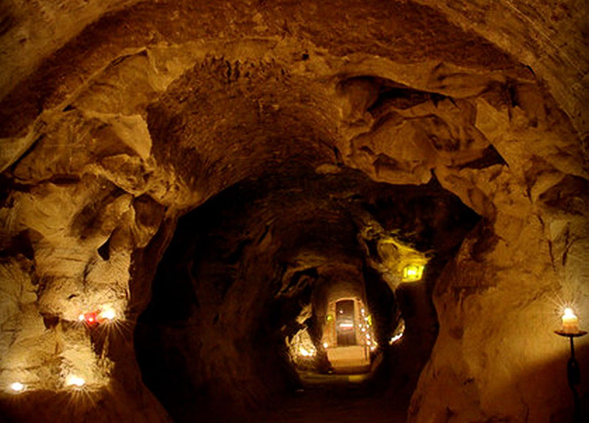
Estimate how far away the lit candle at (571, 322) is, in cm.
346.5
